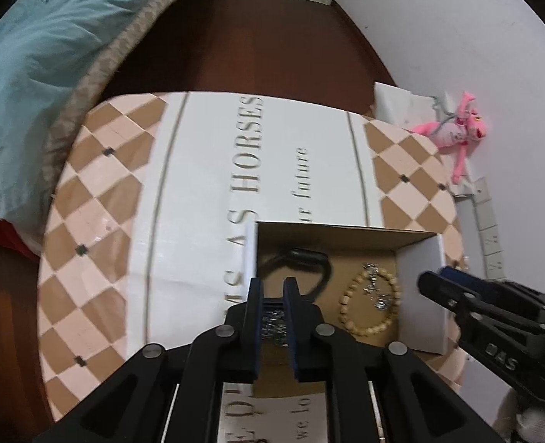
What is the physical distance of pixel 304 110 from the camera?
28.9 centimetres

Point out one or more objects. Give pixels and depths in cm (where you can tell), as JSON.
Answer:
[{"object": "box", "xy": [416, 320], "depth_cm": 19.3}, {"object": "beads", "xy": [367, 307], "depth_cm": 22.0}, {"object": "black band", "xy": [298, 265]}]

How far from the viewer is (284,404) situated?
177mm

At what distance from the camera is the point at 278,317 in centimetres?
19.6

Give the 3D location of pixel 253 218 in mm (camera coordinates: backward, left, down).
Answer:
(-230, 19, -3)

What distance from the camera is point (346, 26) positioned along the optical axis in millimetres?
1302

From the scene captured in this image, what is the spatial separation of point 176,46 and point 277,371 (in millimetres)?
1368

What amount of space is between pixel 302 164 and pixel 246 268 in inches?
6.15

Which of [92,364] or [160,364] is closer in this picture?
[160,364]

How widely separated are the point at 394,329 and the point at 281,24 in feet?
5.421

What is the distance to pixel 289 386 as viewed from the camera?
136 mm

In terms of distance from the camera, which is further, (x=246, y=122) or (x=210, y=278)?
(x=246, y=122)

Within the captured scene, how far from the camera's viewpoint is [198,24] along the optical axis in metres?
1.010

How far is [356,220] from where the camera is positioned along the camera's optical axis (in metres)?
0.250

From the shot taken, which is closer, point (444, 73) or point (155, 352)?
point (155, 352)

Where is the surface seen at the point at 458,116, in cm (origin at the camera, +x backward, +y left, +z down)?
(-55.3, -63.1, -35.4)

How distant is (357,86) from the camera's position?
1017mm

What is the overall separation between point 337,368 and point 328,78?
1224 millimetres
